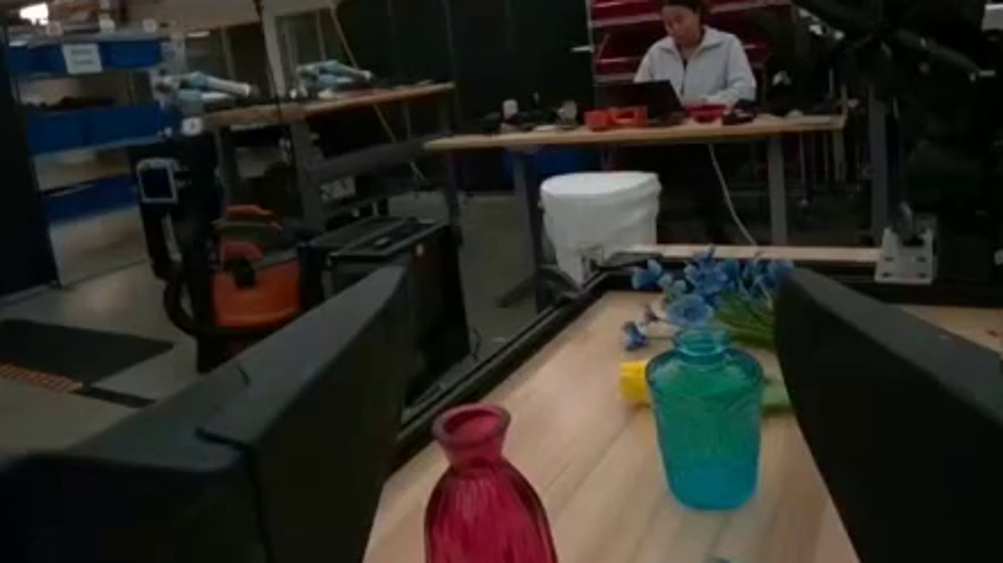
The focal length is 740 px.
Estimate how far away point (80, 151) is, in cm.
419.8
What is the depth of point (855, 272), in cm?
75.9
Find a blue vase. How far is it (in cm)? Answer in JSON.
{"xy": [707, 379], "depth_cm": 42.6}
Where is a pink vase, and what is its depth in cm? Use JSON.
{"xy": [488, 539], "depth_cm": 34.0}
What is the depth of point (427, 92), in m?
3.79
